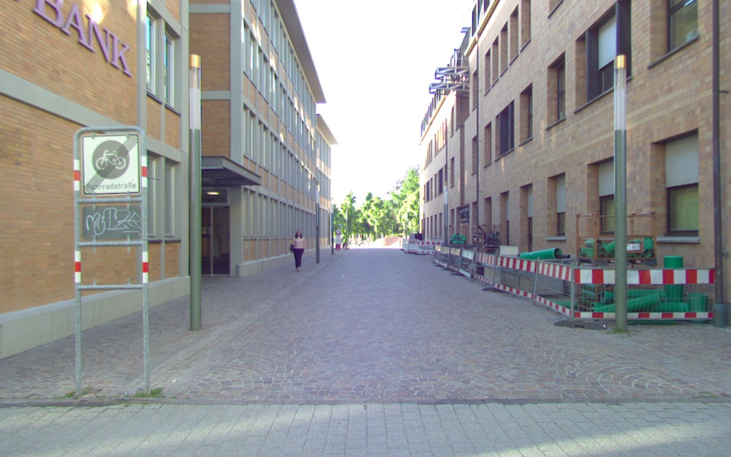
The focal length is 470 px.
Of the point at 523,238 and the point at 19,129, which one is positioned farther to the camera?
the point at 523,238

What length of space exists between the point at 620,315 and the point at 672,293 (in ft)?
5.76

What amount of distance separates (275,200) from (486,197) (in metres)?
11.4

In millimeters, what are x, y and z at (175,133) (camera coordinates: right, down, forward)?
(-4862, -2358, 11982)

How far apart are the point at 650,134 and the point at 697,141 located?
3.87ft

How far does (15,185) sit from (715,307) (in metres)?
11.4

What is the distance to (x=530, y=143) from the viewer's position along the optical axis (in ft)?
58.8

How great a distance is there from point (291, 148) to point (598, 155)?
66.4 ft

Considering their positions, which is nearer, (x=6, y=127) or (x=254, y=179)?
(x=6, y=127)

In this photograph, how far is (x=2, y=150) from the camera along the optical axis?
20.7 ft

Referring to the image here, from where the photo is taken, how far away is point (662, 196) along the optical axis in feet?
33.6

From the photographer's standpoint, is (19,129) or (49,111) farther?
(49,111)

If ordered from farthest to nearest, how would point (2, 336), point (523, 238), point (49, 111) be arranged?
point (523, 238) > point (49, 111) > point (2, 336)

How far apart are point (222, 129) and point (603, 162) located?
42.9 ft

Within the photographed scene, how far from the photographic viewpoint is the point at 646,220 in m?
10.5

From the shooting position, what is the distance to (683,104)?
30.4 feet

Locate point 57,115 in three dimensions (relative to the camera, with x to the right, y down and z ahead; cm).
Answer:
(-485, -172, 737)

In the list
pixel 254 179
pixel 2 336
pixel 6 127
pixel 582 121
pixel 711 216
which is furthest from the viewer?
pixel 254 179

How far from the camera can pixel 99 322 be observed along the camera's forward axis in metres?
8.16

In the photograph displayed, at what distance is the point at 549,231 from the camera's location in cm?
1627

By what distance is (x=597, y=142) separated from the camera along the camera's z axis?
12690 millimetres

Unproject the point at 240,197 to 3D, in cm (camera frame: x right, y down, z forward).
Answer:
(-471, -116, 1771)

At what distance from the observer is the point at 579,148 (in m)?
13.8
